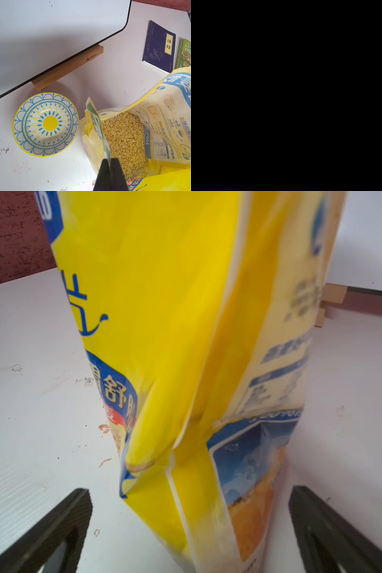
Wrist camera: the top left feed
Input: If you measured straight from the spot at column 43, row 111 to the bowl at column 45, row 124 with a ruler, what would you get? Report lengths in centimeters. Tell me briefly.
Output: Around 2.8 centimeters.
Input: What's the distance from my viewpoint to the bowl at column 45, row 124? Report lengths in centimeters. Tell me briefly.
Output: 31.4 centimeters from the camera.
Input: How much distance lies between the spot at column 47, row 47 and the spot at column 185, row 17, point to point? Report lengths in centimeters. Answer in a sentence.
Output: It's about 69.2 centimeters.
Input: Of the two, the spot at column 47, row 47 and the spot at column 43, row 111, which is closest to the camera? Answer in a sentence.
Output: That's the spot at column 47, row 47.
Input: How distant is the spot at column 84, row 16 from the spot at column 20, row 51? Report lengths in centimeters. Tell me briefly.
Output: About 14.1 centimeters, straight-line.
